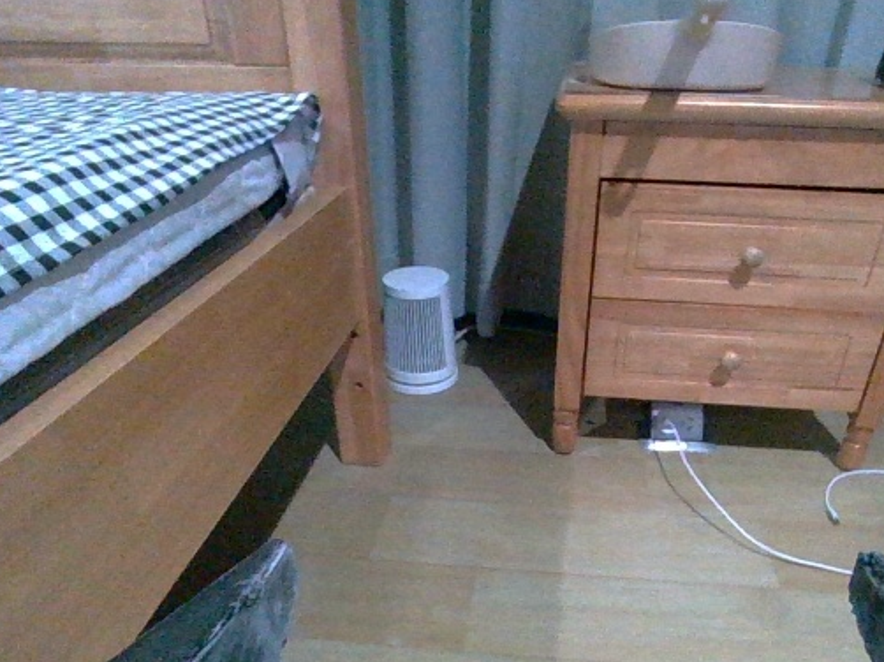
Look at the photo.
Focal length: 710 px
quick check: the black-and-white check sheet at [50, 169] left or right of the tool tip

left

